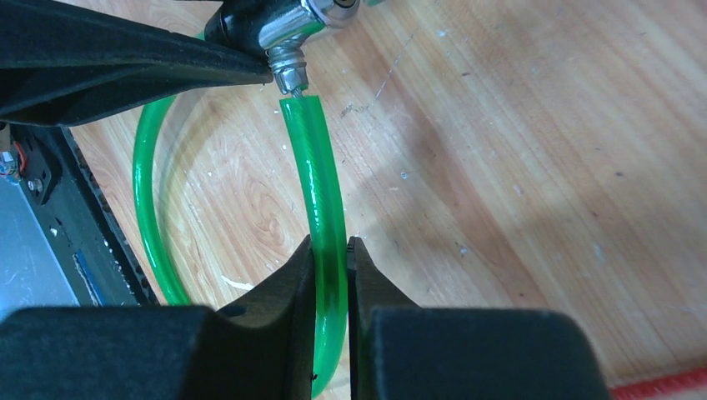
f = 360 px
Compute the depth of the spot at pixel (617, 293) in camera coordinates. 121 millimeters
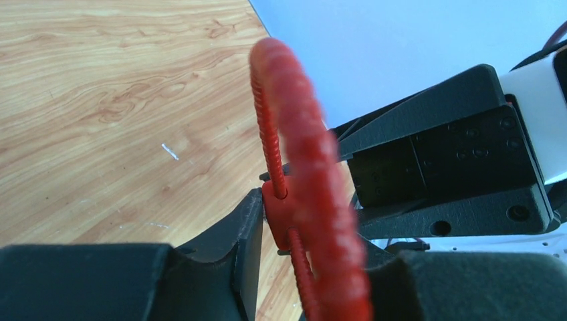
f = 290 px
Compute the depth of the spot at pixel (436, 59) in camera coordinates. 593 millimeters
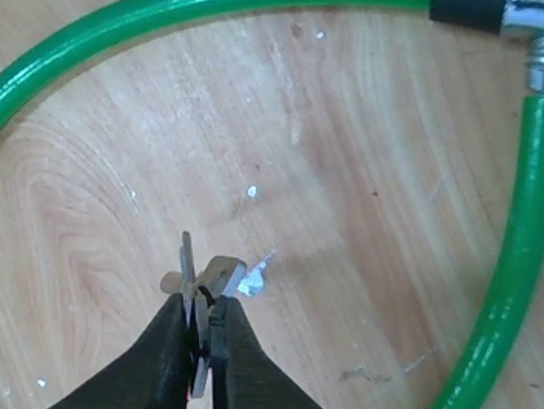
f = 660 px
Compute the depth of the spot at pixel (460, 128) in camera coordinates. 197 millimeters
